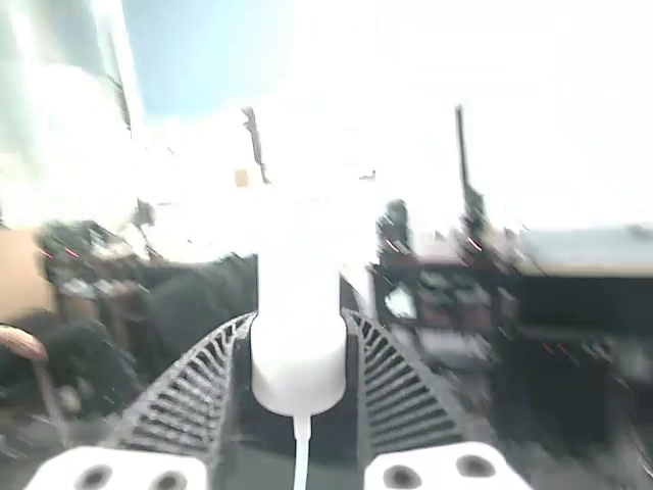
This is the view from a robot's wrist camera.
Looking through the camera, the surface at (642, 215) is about 1700 mm away.
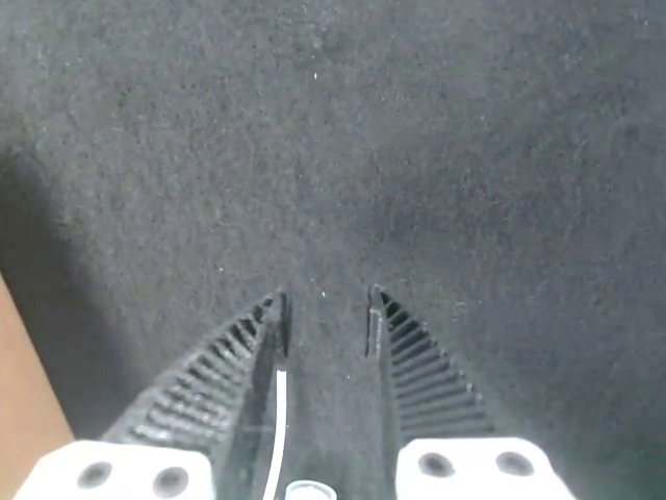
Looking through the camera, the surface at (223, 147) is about 176 mm away.
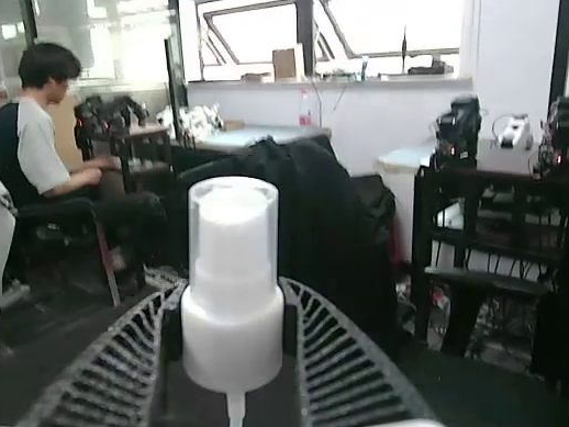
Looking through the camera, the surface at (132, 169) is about 2208 mm away.
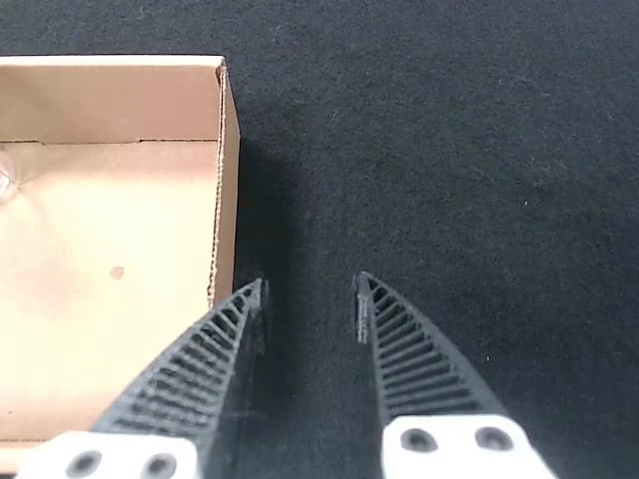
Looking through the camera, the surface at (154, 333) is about 191 mm away.
